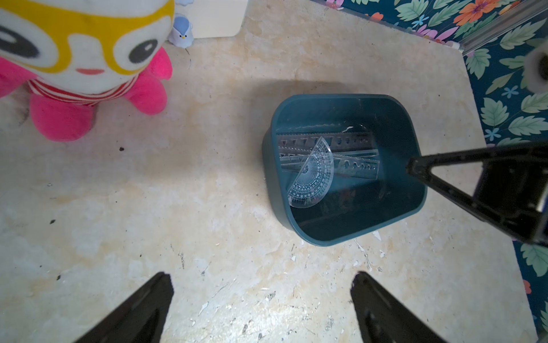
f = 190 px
### How far must the arm move sideways so the gripper is aligned with the half-round protractor at (311, 178), in centimetres? Don't use digits.
seven centimetres to the right

### How much left-right adjustment before the fingers are lined up with the teal storage box at (341, 235), in centimetres? Don't use digits.
nine centimetres to the right

### Depth of the pink-and-white plush at (83, 59) from the viewer, in centimetres? Don't use digits.
ten centimetres

### How much do I need to move up or down, in my own frame, to center the gripper on the pink-and-white plush at (83, 59), in centimetres? Don't use digits.
nine centimetres up

### How far to go forward till I'm level with the half-round protractor at (311, 178), in centimetres? Don't use digits.
nineteen centimetres

### Does the pink-and-white plush at (83, 59) lie on the left-hand or right-hand side of the gripper?
left

